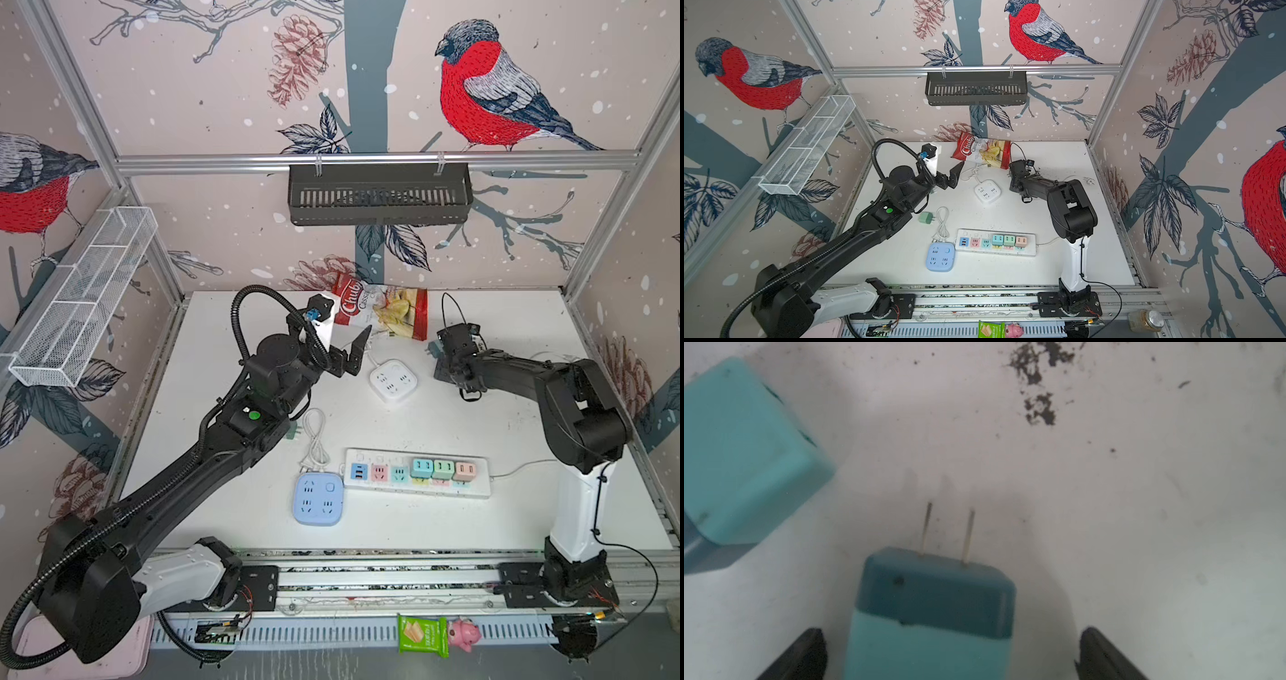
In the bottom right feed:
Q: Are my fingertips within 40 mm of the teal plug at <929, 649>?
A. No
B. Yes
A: B
